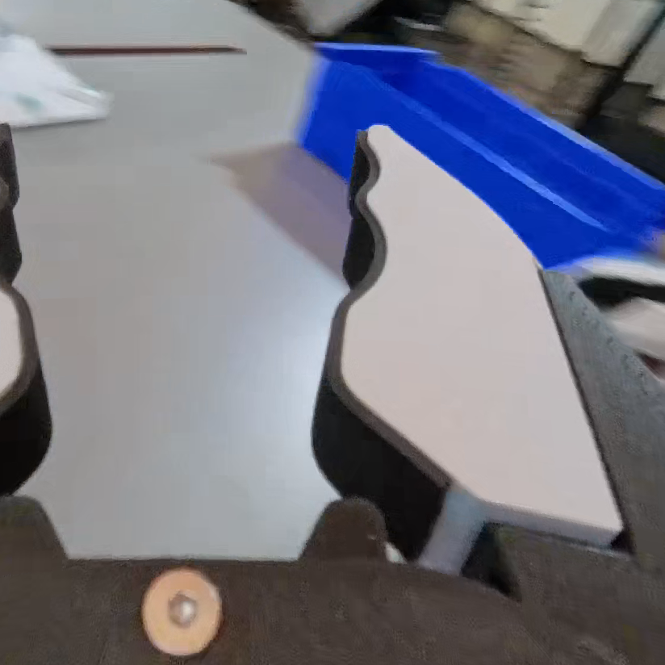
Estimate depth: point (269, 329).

The camera is 41.8 centimeters from point (269, 329).

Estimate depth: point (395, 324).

The camera is 8.5 centimeters from point (395, 324).

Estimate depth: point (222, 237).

The camera is 46.2 centimeters from point (222, 237).

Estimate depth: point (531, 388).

The camera is 8.2 centimeters from point (531, 388).

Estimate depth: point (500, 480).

The camera is 7.4 centimeters from point (500, 480).

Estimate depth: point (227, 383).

The camera is 36.8 centimeters from point (227, 383).

